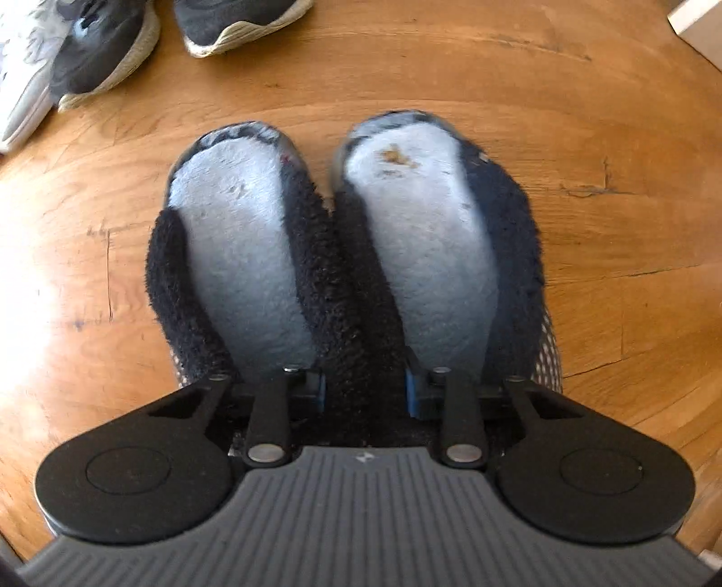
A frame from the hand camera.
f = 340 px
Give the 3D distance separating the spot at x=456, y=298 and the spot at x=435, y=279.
11 millimetres
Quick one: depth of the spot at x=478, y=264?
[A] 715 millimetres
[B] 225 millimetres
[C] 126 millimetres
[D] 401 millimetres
C
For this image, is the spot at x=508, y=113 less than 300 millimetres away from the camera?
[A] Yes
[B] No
A
